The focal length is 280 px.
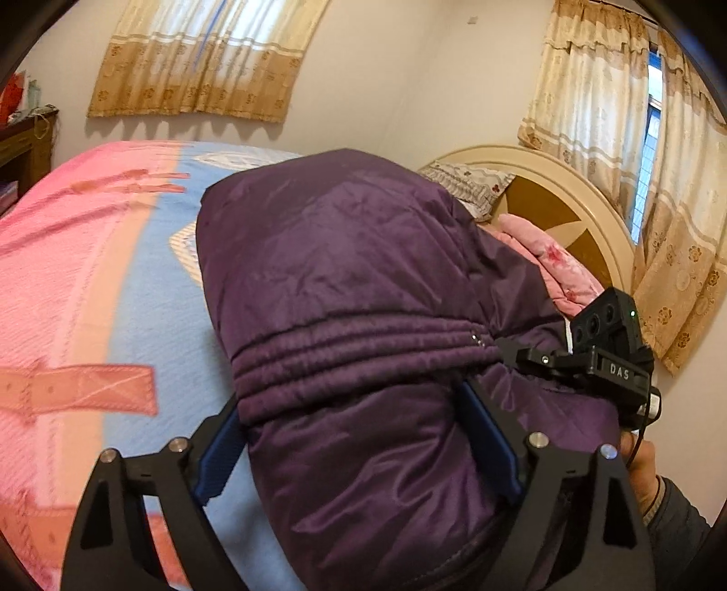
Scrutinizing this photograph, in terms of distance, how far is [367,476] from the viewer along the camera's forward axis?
72 millimetres

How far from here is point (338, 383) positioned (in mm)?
81

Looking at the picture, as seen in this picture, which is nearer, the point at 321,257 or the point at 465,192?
the point at 321,257

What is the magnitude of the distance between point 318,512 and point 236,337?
66 millimetres

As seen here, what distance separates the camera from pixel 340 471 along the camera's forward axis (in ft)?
0.239

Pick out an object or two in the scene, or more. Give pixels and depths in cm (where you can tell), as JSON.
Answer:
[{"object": "pillow", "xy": [468, 182], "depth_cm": 124.8}, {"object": "wooden cabinet", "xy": [23, 150]}, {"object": "pink quilt", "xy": [559, 268], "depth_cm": 68.4}, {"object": "padded purple jacket", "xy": [346, 282], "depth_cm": 9.4}, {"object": "round headboard", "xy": [568, 214], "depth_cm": 92.3}]

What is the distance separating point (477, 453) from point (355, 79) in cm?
222.7

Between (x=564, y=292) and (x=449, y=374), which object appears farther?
(x=564, y=292)

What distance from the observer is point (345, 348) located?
0.278ft

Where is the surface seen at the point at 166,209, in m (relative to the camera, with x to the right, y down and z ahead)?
(-0.322, -0.171, 0.372)

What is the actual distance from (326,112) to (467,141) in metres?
0.999

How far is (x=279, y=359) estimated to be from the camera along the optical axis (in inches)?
3.35

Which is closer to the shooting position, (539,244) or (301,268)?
(301,268)

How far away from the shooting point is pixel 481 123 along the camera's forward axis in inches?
49.39

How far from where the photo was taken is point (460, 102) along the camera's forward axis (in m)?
1.347

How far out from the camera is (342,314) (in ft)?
0.295

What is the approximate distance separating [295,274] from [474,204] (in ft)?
4.477

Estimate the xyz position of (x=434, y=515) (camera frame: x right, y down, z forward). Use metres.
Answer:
(0.024, 0.061, 0.063)
